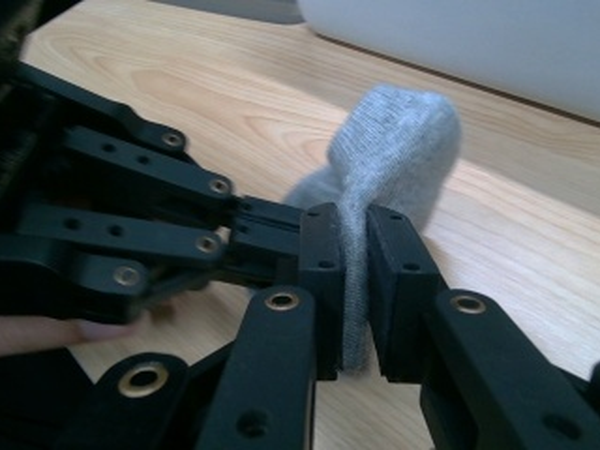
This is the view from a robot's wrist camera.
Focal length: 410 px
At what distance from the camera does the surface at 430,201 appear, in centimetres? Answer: 11.6cm
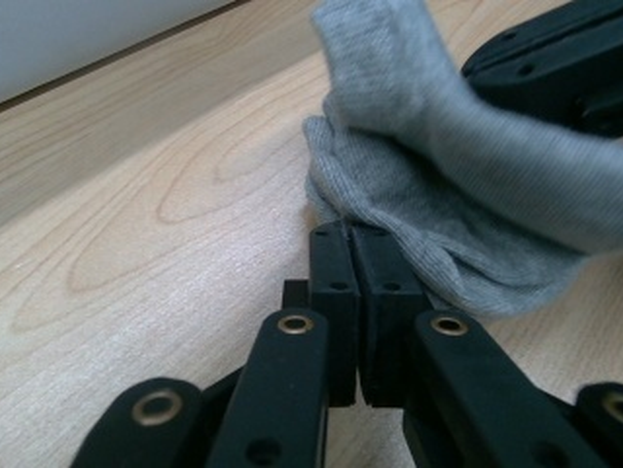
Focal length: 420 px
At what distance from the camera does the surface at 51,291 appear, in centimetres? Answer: 11.0cm
